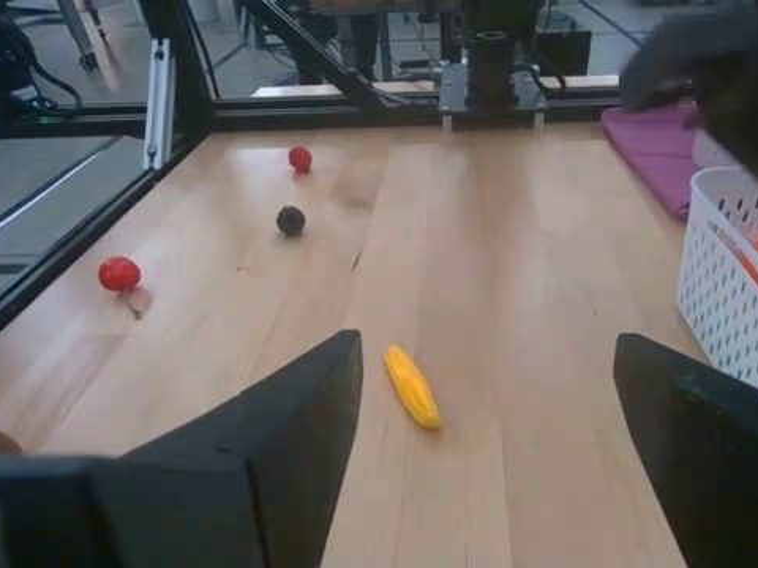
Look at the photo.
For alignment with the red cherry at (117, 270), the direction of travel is left.
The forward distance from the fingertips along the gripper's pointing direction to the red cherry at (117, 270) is 0.248 m.
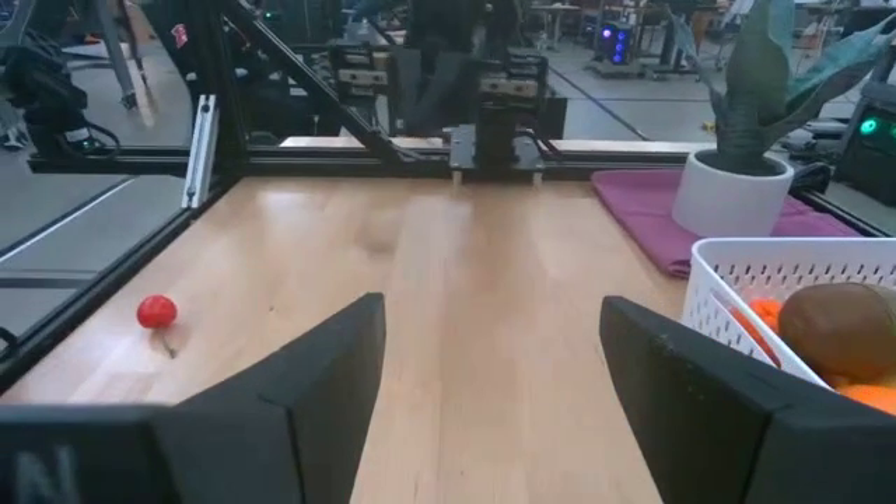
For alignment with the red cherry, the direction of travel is left.
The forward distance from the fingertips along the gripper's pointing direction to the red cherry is 0.202 m.
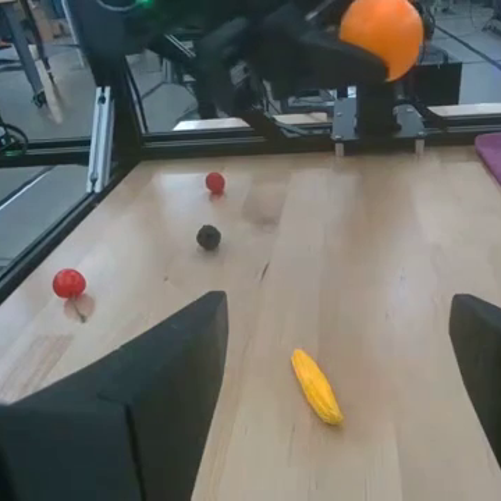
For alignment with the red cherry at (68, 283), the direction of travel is left.
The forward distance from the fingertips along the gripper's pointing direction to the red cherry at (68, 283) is 0.256 m.
